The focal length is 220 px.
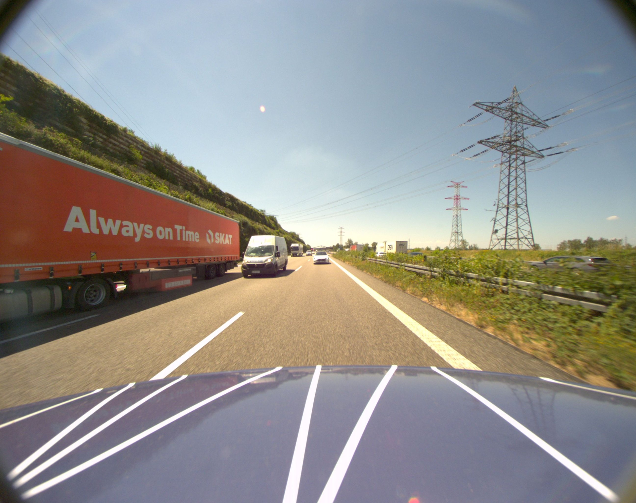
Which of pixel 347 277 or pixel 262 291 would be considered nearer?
pixel 262 291

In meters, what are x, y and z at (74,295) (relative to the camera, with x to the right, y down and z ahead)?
(-6.48, 1.11, 5.91)

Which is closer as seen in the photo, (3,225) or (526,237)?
(3,225)

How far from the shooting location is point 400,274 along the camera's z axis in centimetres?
1140

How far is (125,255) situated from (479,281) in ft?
35.4

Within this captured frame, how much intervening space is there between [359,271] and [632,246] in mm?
25625

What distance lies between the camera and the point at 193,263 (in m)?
11.2

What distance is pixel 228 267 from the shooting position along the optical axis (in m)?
15.7

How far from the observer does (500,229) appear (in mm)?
51444

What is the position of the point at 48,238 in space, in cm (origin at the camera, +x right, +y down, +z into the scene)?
(-635, -35, 524)

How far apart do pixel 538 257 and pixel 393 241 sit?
26.7 meters

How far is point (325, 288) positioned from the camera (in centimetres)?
982

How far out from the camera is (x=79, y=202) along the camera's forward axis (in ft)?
19.4

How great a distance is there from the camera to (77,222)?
19.2ft

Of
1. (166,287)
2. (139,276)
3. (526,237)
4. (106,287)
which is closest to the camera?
(106,287)

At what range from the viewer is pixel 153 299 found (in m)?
8.40

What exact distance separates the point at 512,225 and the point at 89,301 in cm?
7126

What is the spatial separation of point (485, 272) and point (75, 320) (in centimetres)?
1126

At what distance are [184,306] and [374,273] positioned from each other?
31.3 ft

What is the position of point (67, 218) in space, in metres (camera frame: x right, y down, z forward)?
(-6.35, -0.89, 5.63)

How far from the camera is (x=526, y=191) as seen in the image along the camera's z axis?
5033cm

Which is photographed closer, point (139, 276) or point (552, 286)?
point (552, 286)

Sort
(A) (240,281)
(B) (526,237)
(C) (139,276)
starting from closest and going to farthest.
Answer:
(C) (139,276) < (A) (240,281) < (B) (526,237)
